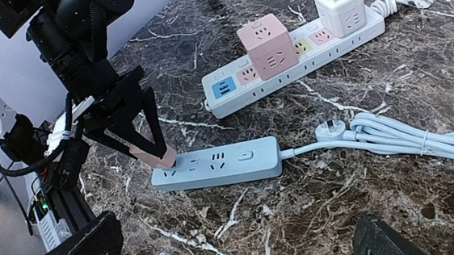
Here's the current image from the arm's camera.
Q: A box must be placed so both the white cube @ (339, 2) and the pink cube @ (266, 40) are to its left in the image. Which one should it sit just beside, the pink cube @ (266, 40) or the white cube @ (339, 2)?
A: The white cube.
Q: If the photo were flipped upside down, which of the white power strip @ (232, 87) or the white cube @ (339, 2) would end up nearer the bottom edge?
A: The white cube.
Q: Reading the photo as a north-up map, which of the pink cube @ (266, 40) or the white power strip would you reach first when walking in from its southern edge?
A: The white power strip.
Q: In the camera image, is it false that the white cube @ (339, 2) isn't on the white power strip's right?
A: Yes.
